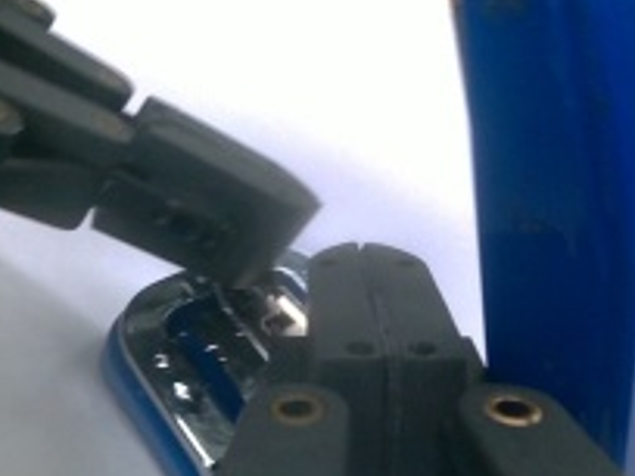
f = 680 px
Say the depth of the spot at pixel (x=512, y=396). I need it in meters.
Approximately 0.070 meters.
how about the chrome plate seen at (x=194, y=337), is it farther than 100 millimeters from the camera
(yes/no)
Yes
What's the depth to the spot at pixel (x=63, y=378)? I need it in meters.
0.150 meters or so.
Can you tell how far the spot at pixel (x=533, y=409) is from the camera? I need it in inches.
Maybe 2.7 inches.
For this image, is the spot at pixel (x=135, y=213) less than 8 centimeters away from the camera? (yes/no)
No
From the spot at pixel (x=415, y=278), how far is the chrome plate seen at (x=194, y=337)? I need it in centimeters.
They're about 6.4 centimeters apart.
